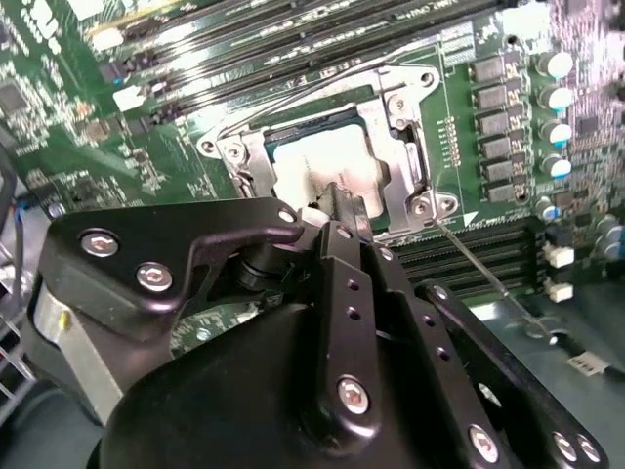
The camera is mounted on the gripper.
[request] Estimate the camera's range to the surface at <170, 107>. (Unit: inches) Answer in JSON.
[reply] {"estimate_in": 6.1}
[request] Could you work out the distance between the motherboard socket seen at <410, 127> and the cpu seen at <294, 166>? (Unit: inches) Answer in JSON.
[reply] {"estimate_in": 2.0}
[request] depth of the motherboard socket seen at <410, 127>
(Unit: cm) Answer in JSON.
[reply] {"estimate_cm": 15.8}
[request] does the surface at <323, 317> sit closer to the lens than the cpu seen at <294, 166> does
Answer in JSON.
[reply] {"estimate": true}
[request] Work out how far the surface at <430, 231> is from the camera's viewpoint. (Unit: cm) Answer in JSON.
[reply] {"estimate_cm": 18.2}
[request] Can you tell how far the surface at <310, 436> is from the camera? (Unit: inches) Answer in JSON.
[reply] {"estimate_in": 2.4}
